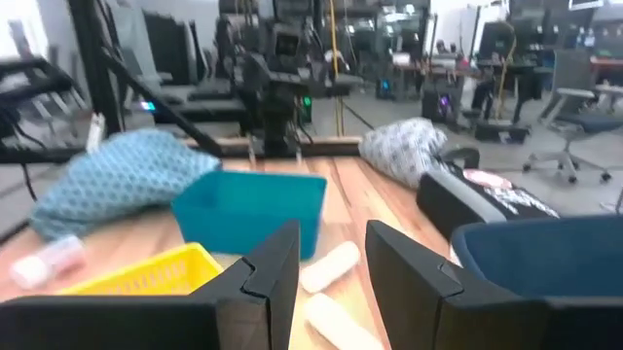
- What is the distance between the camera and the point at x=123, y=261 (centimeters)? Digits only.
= 38
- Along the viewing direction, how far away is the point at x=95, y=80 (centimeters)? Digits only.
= 64
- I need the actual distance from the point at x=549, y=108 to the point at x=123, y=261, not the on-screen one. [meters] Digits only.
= 3.51
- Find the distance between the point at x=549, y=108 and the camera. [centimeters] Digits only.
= 284
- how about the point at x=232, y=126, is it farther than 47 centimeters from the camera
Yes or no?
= Yes.
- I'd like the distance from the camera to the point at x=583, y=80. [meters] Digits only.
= 2.73
